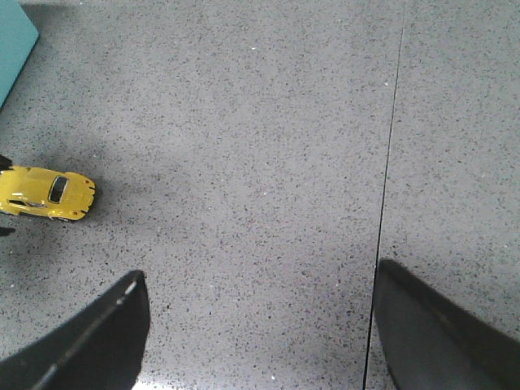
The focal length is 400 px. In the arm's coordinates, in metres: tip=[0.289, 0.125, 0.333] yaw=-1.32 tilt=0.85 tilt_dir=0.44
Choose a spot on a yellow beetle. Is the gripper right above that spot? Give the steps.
Yellow beetle: pixel (36, 191)
Where the gripper would land: (328, 353)
Offset right in the picture ≈ -0.243 m
Offset up in the picture ≈ 0.140 m
Picture right, in the arm's axes = (cos(yaw), sin(yaw)) = (cos(-1.32), sin(-1.32)) = (0.248, -0.969)
Picture up, in the arm's axes = (-sin(yaw), cos(yaw)) = (0.969, 0.248)
Move = offset right * picture right + offset up * picture up = -0.243 * (0.248, -0.969) + 0.140 * (0.969, 0.248) = (0.075, 0.270) m
Goal = tip + move = (0.289, 0.125) + (0.075, 0.270) = (0.364, 0.395) m
Length of the move = sqrt(0.075^2 + 0.270^2) = 0.280 m
Lined up (within 0.02 m)? 0.280 >= 0.02, so no
